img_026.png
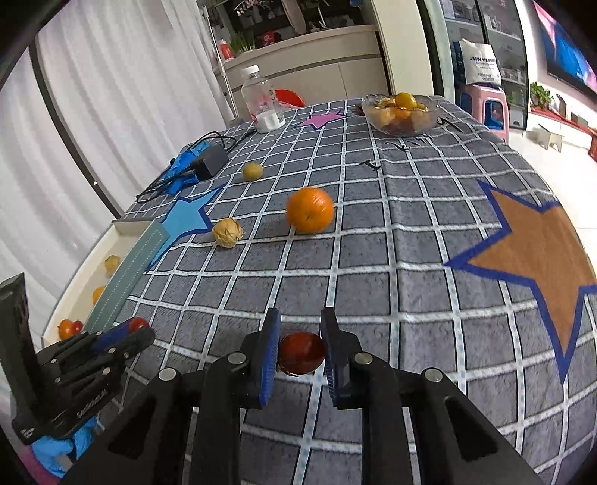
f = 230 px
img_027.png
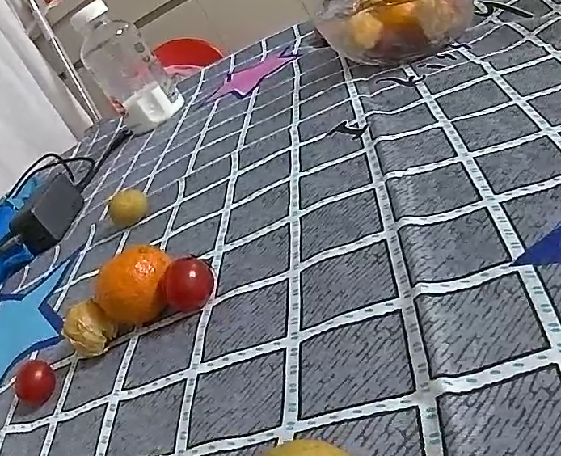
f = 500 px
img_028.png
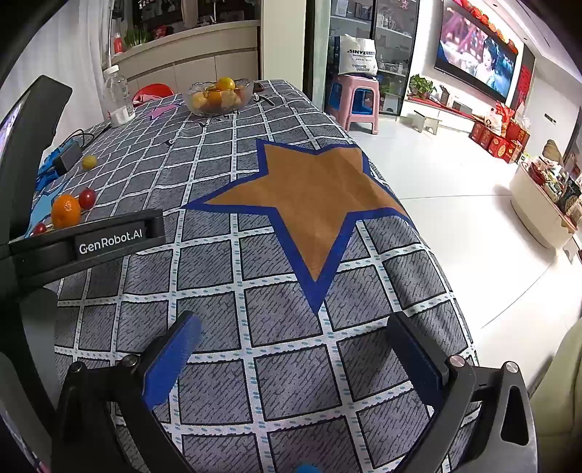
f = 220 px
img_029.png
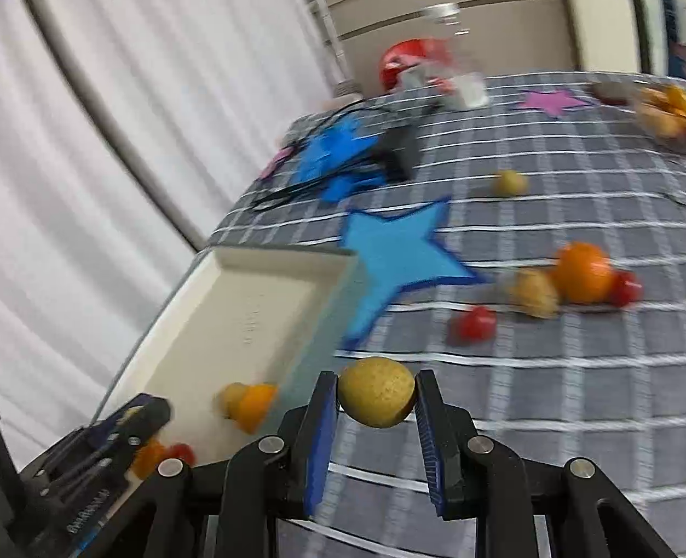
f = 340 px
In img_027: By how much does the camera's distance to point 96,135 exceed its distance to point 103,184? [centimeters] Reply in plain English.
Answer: The range offset of point 96,135 beyond point 103,184 is 19.1 centimetres.
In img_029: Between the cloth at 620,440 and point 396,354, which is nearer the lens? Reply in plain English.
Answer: Comparing point 396,354 with the cloth at 620,440, the nearer to the camera is the cloth at 620,440.
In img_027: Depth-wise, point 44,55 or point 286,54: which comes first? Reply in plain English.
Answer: Measured from the camera, the closer of point 44,55 and point 286,54 is point 286,54.
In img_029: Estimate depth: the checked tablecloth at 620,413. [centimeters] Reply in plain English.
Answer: The depth at the checked tablecloth at 620,413 is 12.0 centimetres.
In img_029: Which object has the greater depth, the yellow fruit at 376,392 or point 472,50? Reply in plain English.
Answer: Of the yellow fruit at 376,392 and point 472,50, the one sitting further away is point 472,50.
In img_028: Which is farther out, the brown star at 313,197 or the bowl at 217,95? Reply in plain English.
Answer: Measured from the camera, the farther of the brown star at 313,197 and the bowl at 217,95 is the bowl.
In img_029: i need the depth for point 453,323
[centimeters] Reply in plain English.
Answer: The estimated depth of point 453,323 from the camera is 20.5 centimetres.
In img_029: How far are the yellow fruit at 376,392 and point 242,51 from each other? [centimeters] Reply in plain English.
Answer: The 3D distance between the yellow fruit at 376,392 and point 242,51 comes to 129.6 centimetres.
